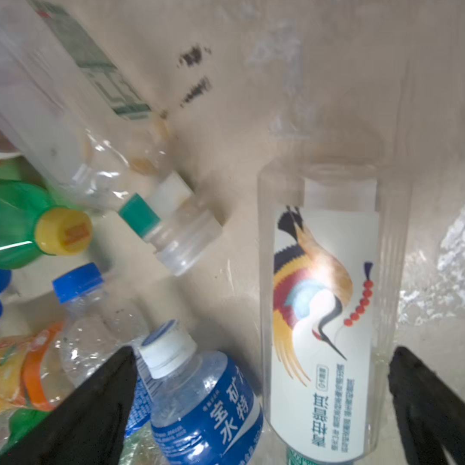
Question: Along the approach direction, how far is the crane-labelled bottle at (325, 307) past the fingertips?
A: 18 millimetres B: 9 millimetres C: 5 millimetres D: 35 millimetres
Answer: D

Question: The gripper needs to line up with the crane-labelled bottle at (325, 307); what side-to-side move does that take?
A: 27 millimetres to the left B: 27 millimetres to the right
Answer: B

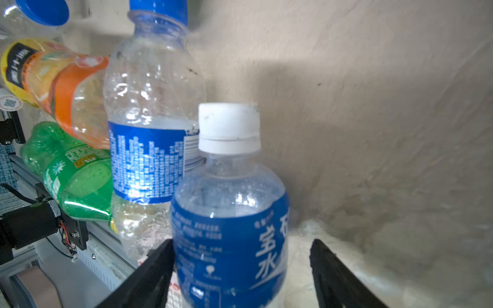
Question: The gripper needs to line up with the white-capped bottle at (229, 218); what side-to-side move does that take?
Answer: 6 millimetres to the left

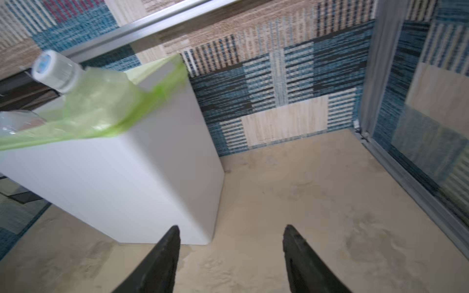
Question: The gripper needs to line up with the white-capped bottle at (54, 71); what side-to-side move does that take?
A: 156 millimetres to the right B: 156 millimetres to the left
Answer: B

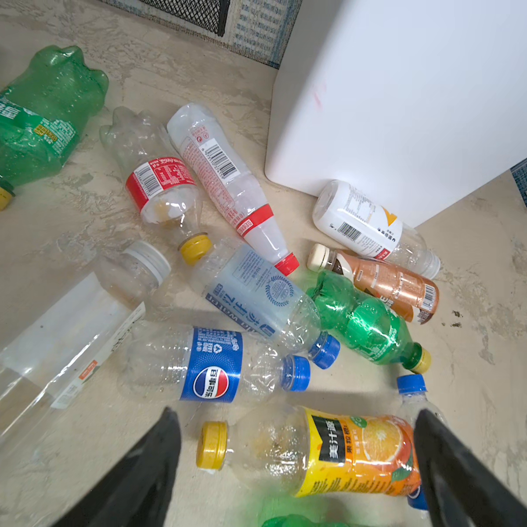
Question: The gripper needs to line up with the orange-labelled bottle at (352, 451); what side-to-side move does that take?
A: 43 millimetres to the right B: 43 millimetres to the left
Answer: A

